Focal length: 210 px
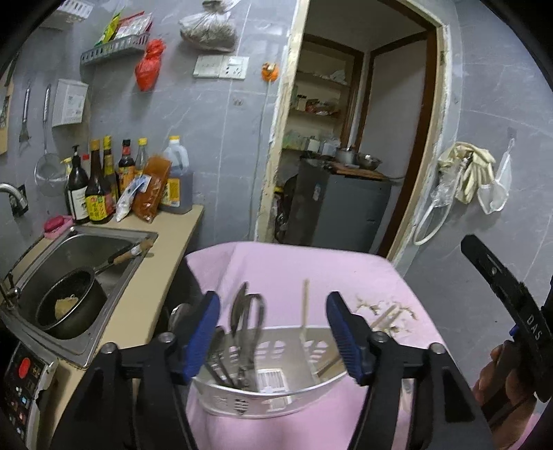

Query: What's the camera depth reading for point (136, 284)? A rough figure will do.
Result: approximately 36 centimetres
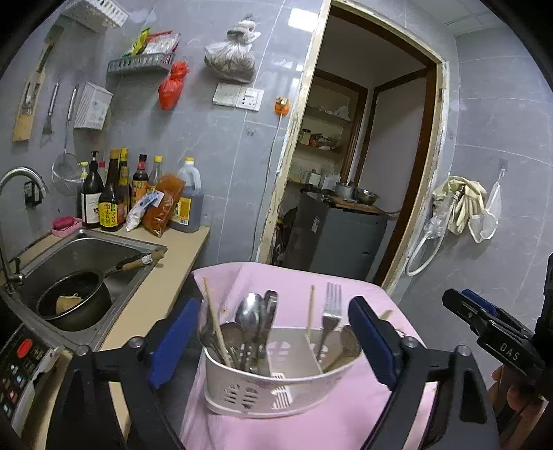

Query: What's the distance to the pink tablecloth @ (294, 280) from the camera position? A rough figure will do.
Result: approximately 55 centimetres
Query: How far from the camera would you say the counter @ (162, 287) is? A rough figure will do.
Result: approximately 41 centimetres
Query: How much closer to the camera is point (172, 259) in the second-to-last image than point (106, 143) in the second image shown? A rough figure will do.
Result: 15 centimetres
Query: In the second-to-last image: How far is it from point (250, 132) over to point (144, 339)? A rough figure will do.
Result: approximately 65 centimetres
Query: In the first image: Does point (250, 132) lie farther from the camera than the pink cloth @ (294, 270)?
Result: yes
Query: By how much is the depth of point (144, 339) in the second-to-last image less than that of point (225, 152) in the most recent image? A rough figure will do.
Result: 44 centimetres
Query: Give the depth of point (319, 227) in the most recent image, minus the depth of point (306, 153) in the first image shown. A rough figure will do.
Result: -53 centimetres
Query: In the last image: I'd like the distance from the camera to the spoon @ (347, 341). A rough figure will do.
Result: approximately 23 centimetres
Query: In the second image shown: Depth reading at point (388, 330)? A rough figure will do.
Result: approximately 8 centimetres
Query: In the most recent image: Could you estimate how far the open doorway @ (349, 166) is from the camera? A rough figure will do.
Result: approximately 194 centimetres
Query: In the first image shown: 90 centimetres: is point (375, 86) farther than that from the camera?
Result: yes
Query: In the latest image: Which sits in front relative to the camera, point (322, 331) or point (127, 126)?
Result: point (322, 331)
